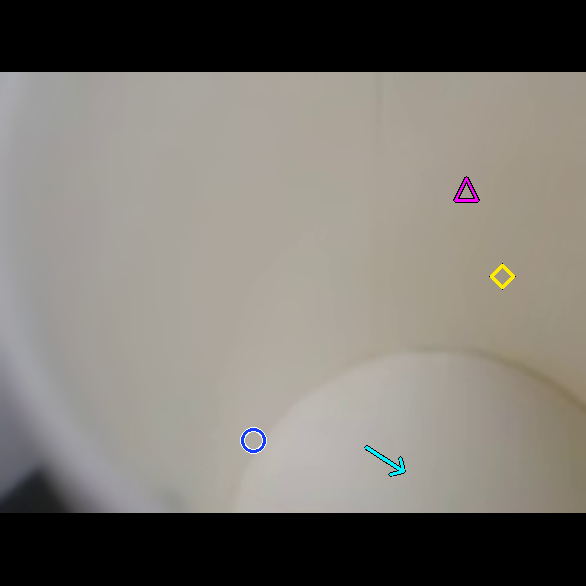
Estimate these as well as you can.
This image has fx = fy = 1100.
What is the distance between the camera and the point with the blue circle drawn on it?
The point with the blue circle drawn on it sits 14.9 cm from the camera.
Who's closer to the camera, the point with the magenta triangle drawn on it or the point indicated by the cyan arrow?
Between the point indicated by the cyan arrow and the point with the magenta triangle drawn on it, the nearer to the camera turns out to be the point with the magenta triangle drawn on it.
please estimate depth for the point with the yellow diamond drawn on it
Along the camera's viewing axis, the point with the yellow diamond drawn on it is 14.3 cm out.
